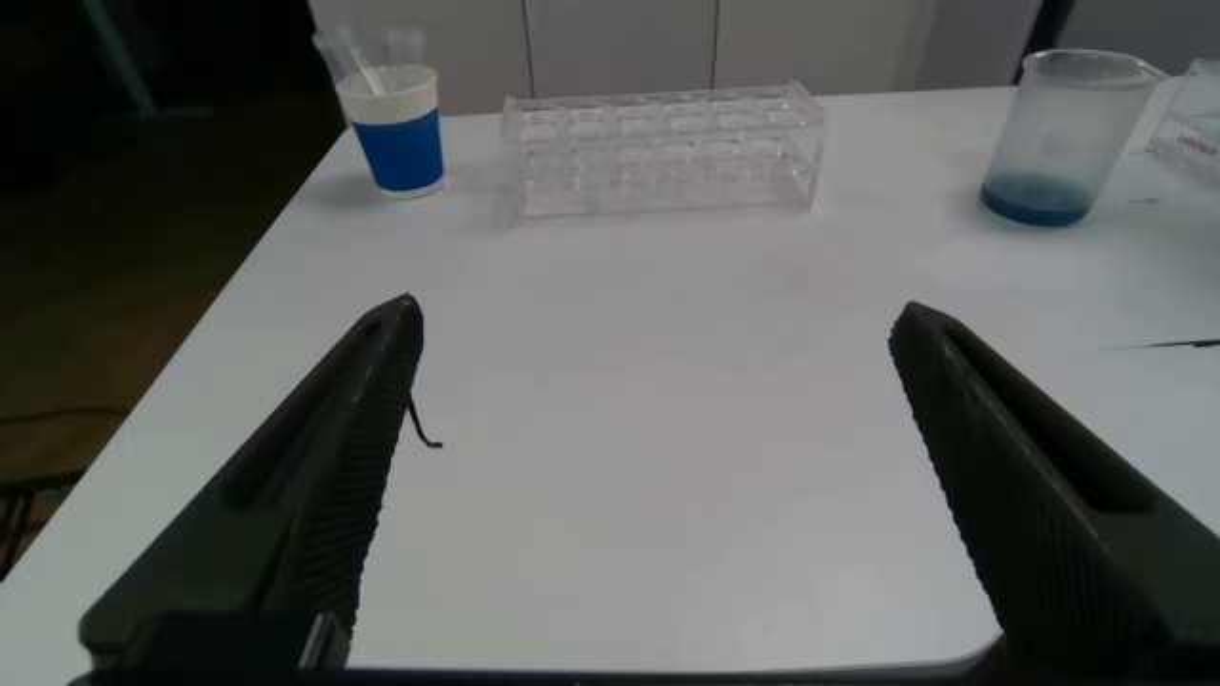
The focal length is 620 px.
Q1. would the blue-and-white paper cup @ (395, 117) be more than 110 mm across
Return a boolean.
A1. false

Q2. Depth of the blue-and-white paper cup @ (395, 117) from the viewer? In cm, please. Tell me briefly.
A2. Measured from the camera, the blue-and-white paper cup @ (395, 117) is 47.4 cm away.

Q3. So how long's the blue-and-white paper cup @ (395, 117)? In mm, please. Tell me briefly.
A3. In real life, the blue-and-white paper cup @ (395, 117) is about 104 mm long.

